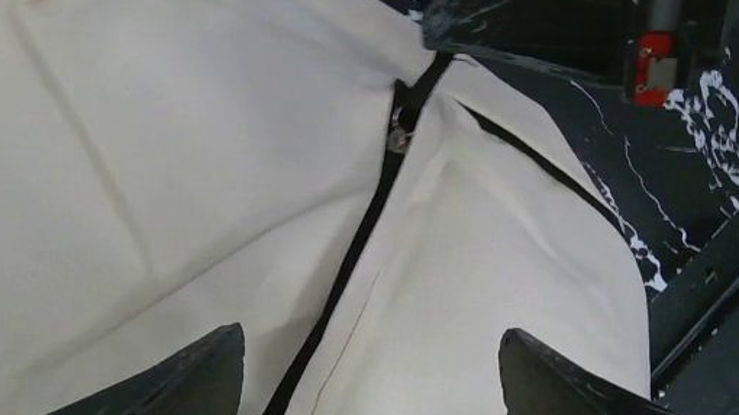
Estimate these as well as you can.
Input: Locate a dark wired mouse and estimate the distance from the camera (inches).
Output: not in the image
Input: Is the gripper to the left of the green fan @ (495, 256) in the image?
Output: no green fan visible
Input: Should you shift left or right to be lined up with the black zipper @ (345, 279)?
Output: left
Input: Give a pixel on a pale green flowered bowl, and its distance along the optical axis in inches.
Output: pale green flowered bowl not found
